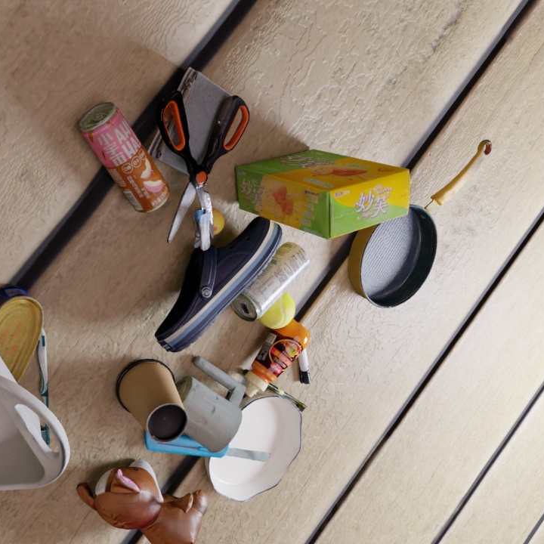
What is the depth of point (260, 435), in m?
1.207
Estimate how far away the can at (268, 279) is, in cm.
109.6
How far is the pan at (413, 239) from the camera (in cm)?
126.2
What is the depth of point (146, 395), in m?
0.974
